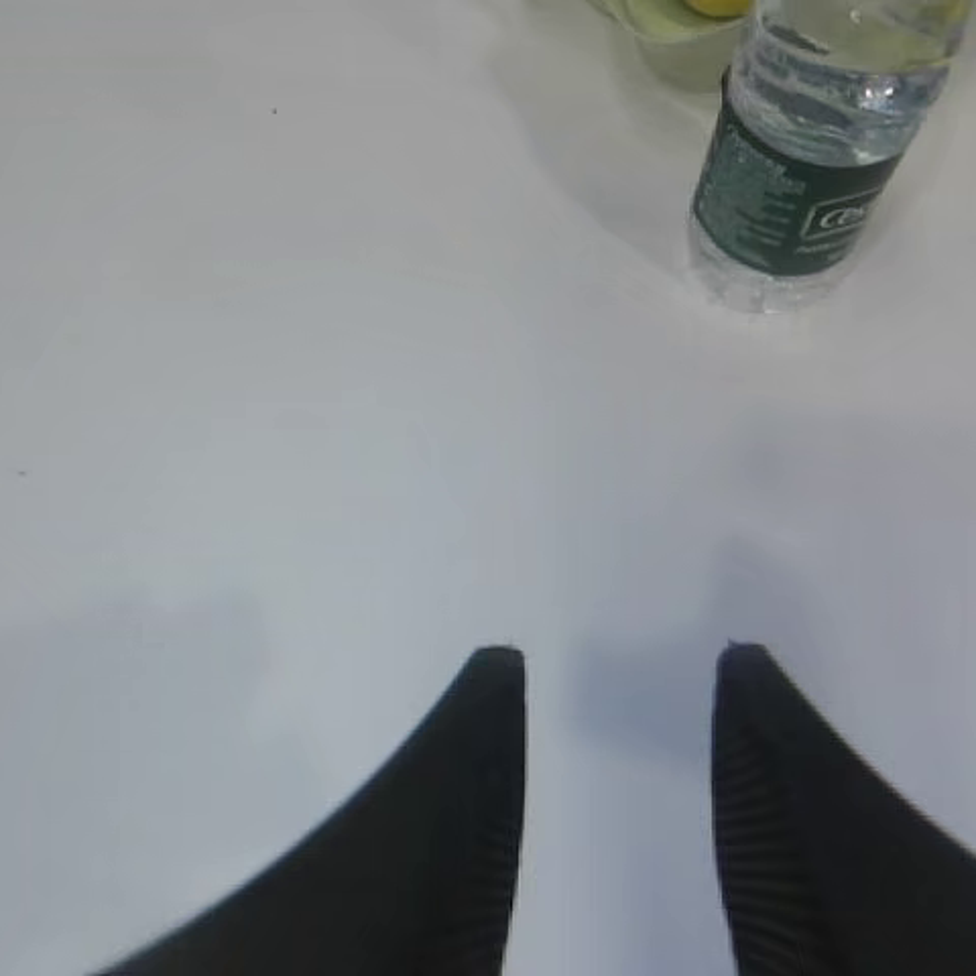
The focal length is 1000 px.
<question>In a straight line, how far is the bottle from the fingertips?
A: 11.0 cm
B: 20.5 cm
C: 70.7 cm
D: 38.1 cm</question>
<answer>B</answer>
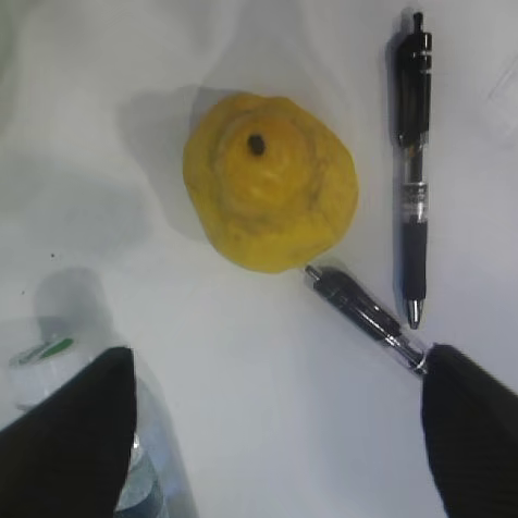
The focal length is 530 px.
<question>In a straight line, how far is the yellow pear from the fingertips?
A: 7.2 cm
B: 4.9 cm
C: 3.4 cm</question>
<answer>A</answer>
